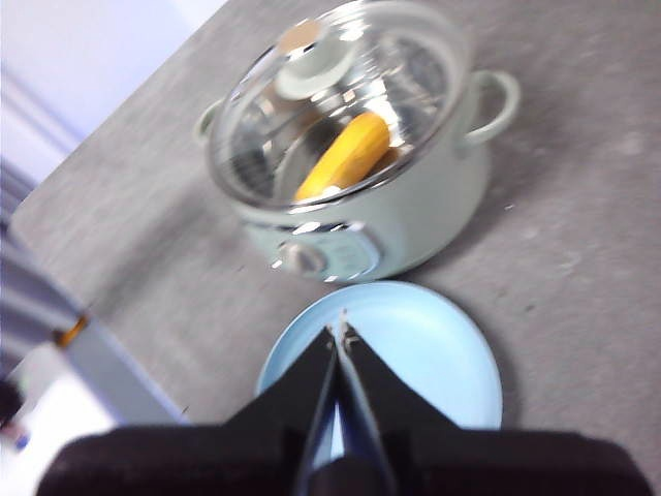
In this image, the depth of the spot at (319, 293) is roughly 46.6cm.
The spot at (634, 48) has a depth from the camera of 48.4cm.
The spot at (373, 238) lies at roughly 36.7cm from the camera.
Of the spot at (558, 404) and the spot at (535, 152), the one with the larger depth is the spot at (535, 152).
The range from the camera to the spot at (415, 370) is 38.3cm.
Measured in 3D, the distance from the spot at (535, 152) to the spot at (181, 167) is 46.7cm.
